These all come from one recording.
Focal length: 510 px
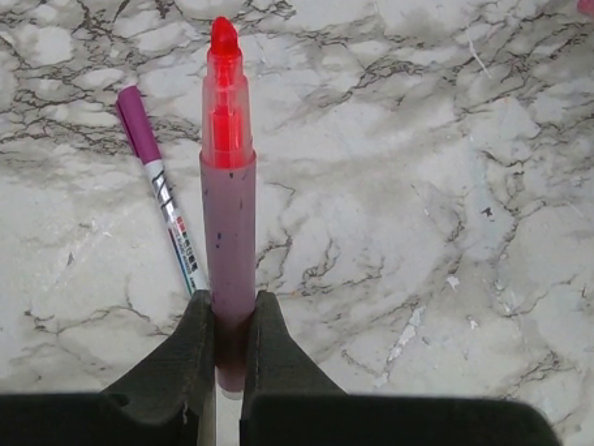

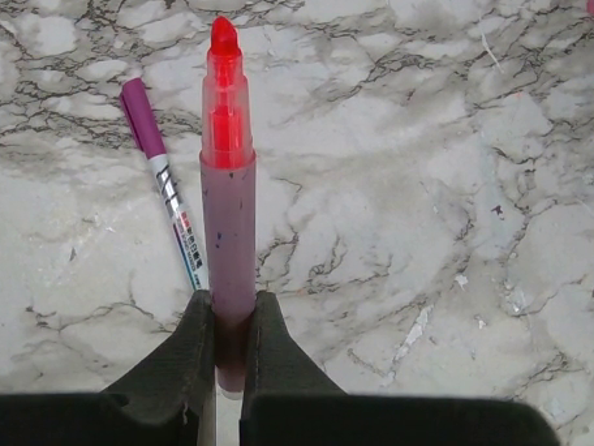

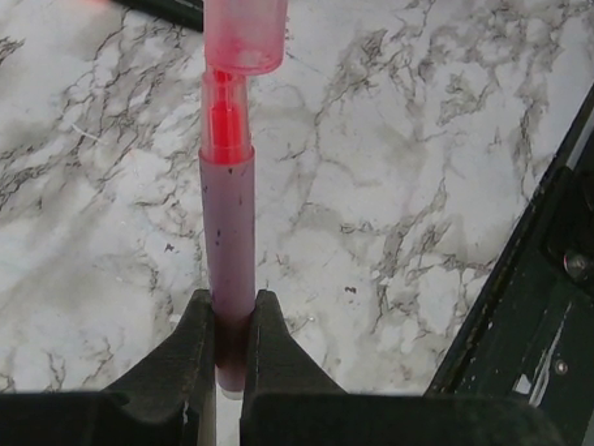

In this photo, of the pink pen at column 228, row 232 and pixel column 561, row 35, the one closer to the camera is the pink pen at column 228, row 232.
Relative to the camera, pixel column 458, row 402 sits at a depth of 3.4 cm.
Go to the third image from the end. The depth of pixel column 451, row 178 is 31.0 cm.
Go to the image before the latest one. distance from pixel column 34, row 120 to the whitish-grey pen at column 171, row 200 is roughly 8.5 cm
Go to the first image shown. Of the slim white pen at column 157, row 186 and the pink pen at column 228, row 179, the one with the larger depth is the slim white pen.
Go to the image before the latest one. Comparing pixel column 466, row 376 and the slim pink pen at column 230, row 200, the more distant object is pixel column 466, row 376.
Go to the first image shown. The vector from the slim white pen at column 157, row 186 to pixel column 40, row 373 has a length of 11.8 cm.
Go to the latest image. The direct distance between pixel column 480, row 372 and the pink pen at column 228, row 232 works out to 36.3 cm.
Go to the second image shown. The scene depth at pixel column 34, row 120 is 26.3 cm.
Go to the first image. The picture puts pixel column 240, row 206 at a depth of 10.3 cm.
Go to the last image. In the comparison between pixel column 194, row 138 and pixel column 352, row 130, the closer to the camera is pixel column 194, row 138.
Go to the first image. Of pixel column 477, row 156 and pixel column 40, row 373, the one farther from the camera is pixel column 477, row 156.
